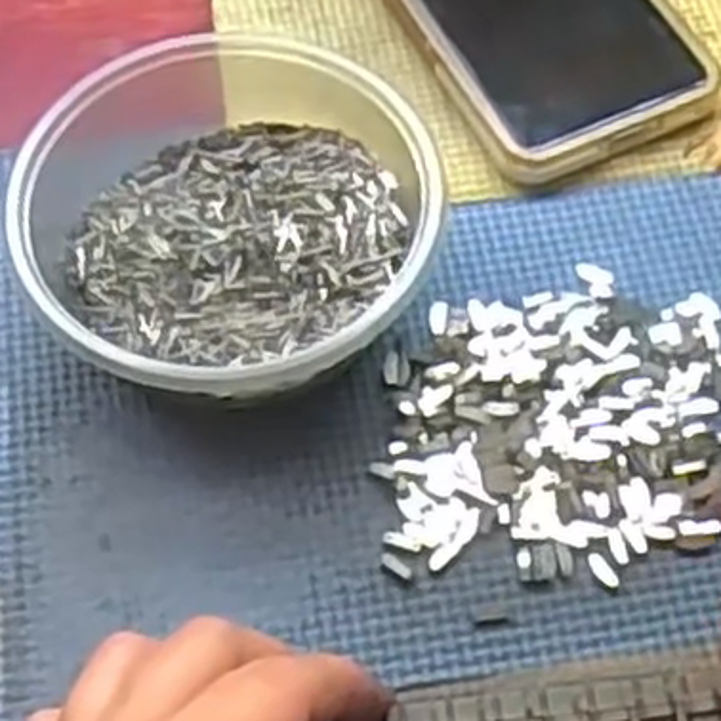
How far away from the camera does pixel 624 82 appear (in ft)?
1.37

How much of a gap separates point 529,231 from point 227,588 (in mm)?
144

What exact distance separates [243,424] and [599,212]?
12.9cm

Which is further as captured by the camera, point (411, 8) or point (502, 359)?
point (411, 8)

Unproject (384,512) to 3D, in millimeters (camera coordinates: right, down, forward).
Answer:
(6, 41, 345)

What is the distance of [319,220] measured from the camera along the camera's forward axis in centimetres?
36.0

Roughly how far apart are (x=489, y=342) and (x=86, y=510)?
0.12 metres

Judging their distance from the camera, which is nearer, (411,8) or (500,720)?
(500,720)

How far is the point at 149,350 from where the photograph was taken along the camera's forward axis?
0.35m

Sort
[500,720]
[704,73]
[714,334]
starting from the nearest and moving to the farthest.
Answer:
1. [500,720]
2. [714,334]
3. [704,73]

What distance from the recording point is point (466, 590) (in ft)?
1.09

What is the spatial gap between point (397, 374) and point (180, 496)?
7.1 cm

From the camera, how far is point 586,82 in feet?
1.37

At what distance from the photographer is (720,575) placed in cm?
33.5

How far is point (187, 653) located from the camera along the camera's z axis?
0.28 m

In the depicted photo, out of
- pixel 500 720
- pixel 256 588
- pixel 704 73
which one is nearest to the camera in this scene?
pixel 500 720

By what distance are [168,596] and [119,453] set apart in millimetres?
47

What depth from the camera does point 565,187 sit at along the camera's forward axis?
0.41m

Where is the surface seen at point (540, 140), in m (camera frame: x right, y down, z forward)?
(0.055, -0.067, 0.403)

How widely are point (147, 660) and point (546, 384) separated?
0.452ft

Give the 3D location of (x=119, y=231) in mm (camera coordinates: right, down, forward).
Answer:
(-69, -36, 369)

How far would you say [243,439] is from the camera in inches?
14.16

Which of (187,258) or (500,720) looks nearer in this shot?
(500,720)
